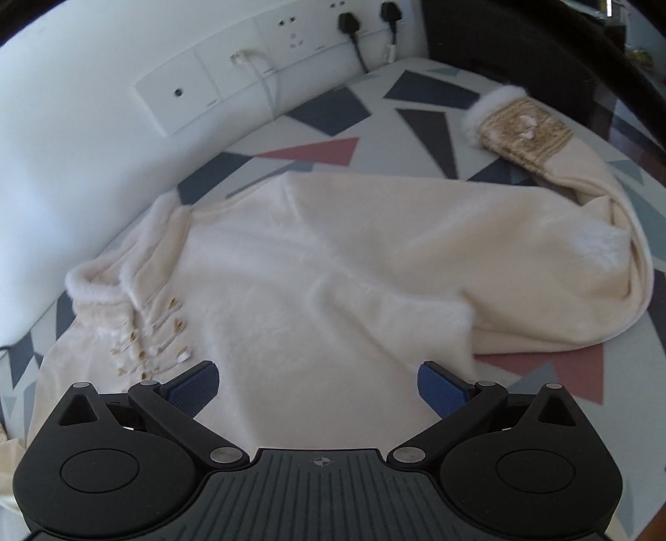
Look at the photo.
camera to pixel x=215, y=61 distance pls Roughly 300 mm from the viewpoint.
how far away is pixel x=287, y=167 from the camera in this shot Depth: 324 mm.
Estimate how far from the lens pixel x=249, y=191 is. 297 mm.
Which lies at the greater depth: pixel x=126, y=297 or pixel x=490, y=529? That's pixel x=126, y=297.
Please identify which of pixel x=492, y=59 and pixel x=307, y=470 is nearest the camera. Pixel x=307, y=470 is closer.
